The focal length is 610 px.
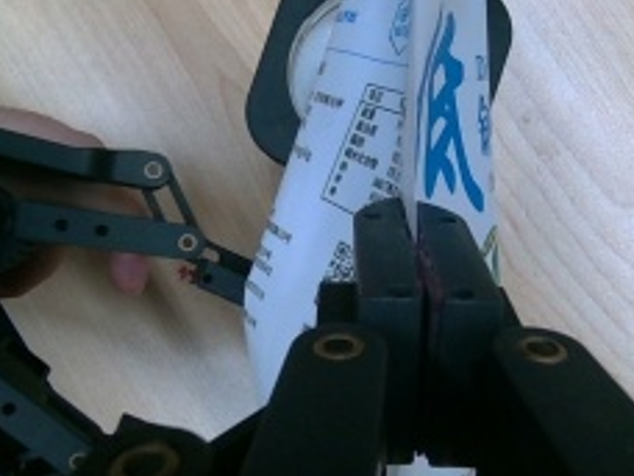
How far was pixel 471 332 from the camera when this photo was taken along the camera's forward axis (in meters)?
0.077

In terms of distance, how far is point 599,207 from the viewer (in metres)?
0.258

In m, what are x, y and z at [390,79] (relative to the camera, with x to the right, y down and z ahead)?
(0.016, -0.034, 0.130)

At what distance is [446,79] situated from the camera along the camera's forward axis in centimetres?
11.8

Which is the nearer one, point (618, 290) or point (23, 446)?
point (23, 446)

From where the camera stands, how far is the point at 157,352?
275 mm

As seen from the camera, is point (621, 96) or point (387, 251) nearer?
point (387, 251)

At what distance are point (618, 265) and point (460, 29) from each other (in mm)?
181

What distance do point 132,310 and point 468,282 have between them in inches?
8.74

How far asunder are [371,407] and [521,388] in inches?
0.67

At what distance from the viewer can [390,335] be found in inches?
3.11

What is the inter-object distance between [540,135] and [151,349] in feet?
0.647

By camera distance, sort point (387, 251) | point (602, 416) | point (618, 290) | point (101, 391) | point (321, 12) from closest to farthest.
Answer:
point (602, 416) → point (387, 251) → point (321, 12) → point (618, 290) → point (101, 391)

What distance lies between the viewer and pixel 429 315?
0.264ft

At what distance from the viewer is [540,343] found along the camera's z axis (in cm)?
7.3

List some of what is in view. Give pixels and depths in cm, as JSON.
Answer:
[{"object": "white printed pouch", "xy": [421, 76], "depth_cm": 11.3}]

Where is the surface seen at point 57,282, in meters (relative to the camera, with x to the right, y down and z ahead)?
(-0.116, 0.020, 0.280)

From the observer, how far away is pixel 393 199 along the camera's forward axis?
123mm
